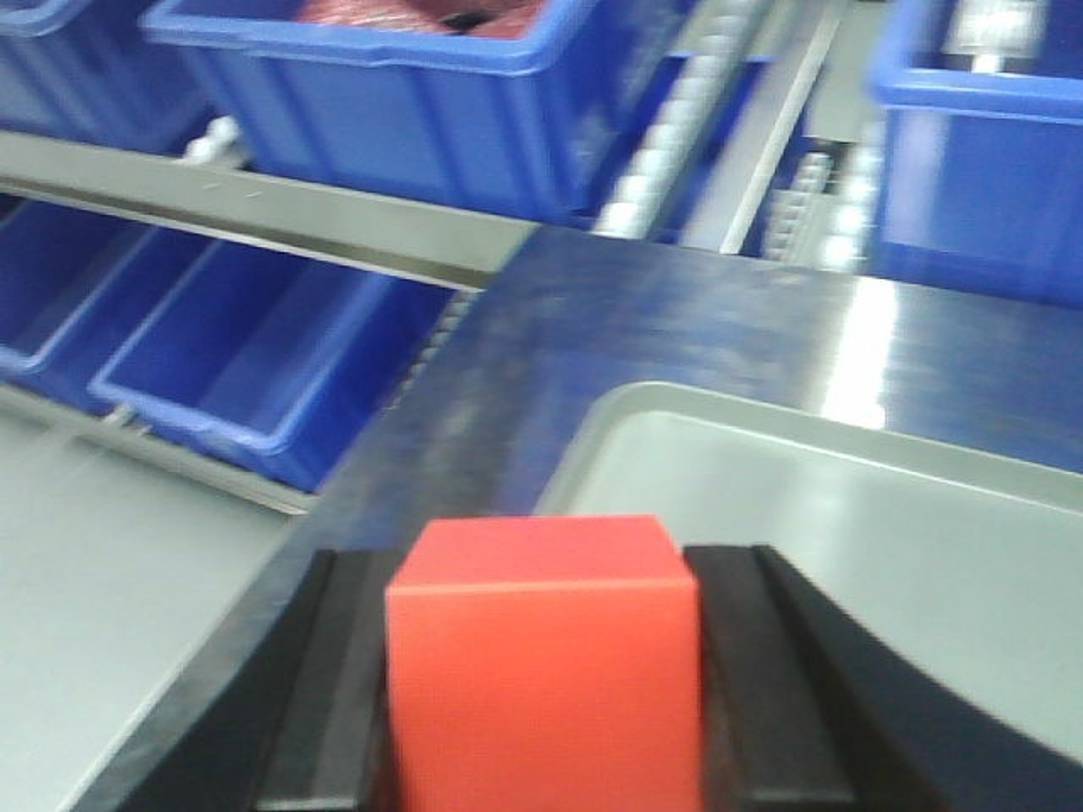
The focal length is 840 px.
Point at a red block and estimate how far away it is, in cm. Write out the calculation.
Location: (542, 662)
Opposite edges: (386, 663), (701, 663)
Apparent size = 701 - 386 = 315 px
Real size ≈ 3.5 cm
Depth = focal length × real size / apparent size = 840 × 3.5 / 315 = 9.3 cm
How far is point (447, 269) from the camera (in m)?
0.690
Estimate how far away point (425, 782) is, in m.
0.094
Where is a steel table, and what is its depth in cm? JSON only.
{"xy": [559, 339], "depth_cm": 49.2}
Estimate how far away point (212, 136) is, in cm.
79.5
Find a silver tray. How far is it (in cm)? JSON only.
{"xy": [880, 542], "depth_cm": 36.5}
